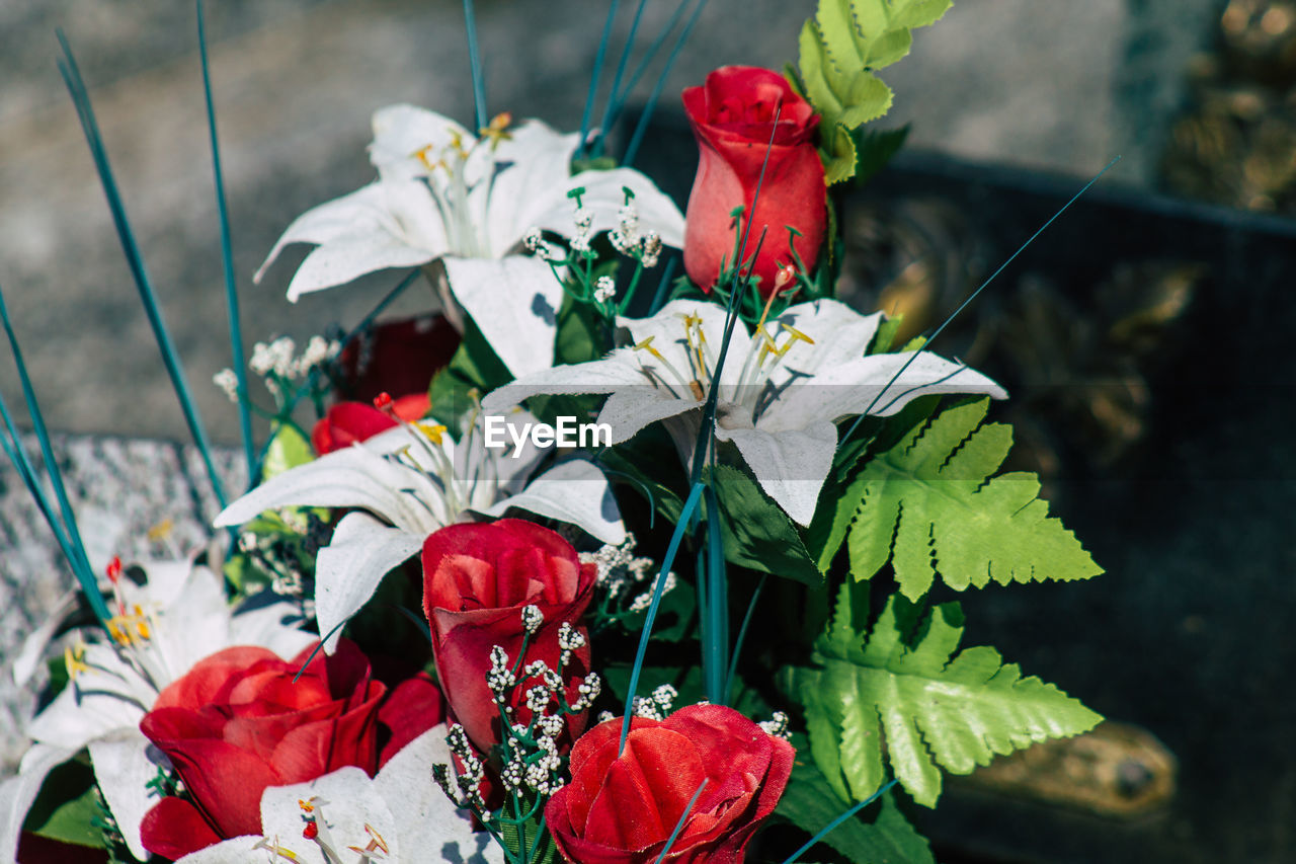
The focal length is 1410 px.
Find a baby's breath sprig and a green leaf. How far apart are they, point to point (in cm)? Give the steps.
Baby's breath sprig: pixel (587, 261), depth ≈ 43.2 cm
Green leaf: pixel (919, 699), depth ≈ 39.7 cm
Difference across the image ≈ 15.9 cm
Depth difference = 43.2 - 39.7 = 3.5 cm
Total distance = √(difference across the image² + depth difference²) = √(15.9² + 3.5²) = 16.3 cm
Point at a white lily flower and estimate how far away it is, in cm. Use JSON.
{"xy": [754, 386], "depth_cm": 41.2}
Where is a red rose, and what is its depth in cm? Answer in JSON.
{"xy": [269, 735], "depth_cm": 38.2}
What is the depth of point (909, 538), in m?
0.380
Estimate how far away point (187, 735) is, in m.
0.389
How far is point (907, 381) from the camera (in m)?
0.379
